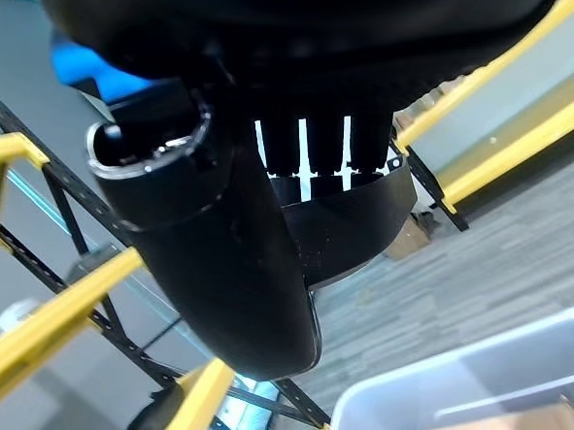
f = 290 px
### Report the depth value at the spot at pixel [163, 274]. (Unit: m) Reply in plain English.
Maybe 0.060 m.

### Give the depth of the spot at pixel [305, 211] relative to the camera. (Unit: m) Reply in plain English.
The depth is 0.087 m.

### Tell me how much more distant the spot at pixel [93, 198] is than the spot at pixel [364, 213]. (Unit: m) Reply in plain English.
Just about 0.652 m.

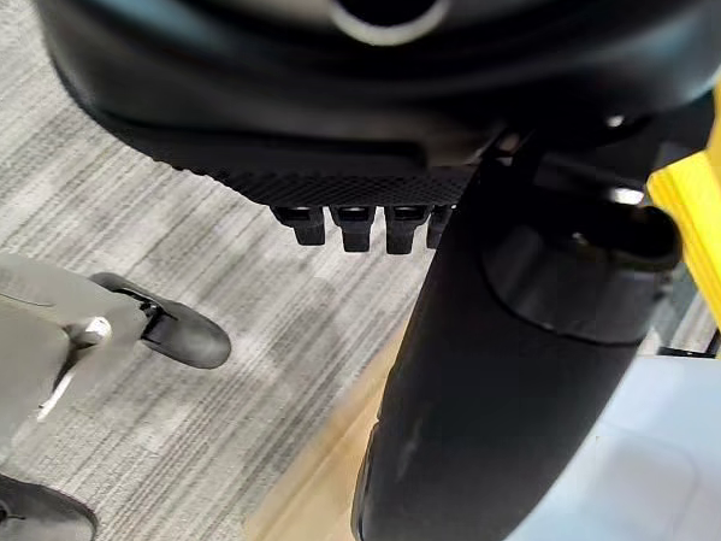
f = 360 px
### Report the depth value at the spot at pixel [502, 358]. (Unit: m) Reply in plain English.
Maybe 0.069 m.

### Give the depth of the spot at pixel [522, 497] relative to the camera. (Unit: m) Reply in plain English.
The depth is 0.081 m.

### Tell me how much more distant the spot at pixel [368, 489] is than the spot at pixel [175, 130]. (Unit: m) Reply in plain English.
Just about 0.040 m.

